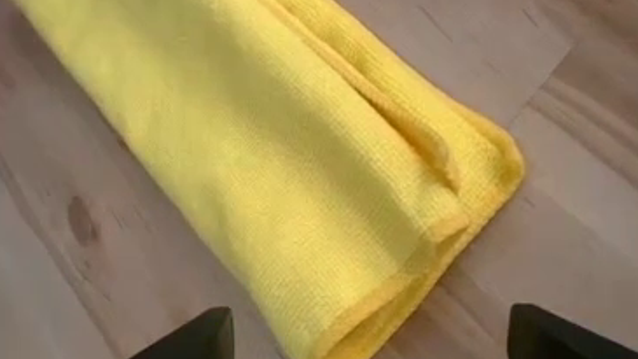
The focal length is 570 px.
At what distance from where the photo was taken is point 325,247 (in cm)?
18.1

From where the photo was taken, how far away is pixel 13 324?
1.040 ft

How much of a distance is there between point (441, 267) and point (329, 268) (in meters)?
0.035

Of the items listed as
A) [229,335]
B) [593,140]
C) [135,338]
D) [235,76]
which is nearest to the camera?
[229,335]

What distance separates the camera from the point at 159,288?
25.5 cm

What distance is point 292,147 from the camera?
195mm

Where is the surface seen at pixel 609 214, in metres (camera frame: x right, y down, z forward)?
(0.083, 0.010, 0.160)

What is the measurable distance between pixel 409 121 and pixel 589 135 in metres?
0.052

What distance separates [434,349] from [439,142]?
6.7 centimetres

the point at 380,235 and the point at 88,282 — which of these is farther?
the point at 88,282

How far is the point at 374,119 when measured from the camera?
0.179 m

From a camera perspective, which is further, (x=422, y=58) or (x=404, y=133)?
(x=422, y=58)

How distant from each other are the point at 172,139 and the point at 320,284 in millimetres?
90

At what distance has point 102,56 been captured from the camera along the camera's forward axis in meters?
0.253

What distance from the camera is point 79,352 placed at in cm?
28.1

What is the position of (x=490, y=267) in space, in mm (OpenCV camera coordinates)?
(54, 28, 176)

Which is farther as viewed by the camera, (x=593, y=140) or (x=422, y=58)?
(x=422, y=58)

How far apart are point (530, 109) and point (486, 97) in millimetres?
15

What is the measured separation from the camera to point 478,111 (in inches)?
7.33

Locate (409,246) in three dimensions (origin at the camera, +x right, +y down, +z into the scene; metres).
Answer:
(0.027, 0.020, 0.167)

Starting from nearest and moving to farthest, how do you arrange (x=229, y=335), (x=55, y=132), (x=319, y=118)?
1. (x=229, y=335)
2. (x=319, y=118)
3. (x=55, y=132)

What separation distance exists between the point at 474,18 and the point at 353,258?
0.089m

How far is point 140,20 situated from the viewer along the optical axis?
0.793 ft
